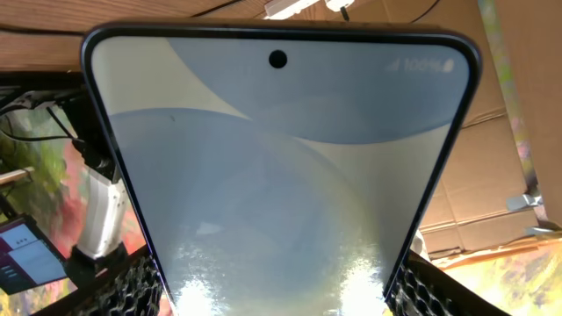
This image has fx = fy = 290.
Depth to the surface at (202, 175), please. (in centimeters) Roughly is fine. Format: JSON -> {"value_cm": 7}
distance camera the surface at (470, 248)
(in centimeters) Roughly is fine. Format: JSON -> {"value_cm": 95}
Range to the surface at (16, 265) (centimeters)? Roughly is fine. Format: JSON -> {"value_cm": 123}
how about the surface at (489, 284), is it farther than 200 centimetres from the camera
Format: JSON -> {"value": false}
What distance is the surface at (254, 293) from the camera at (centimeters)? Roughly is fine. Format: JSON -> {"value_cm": 9}
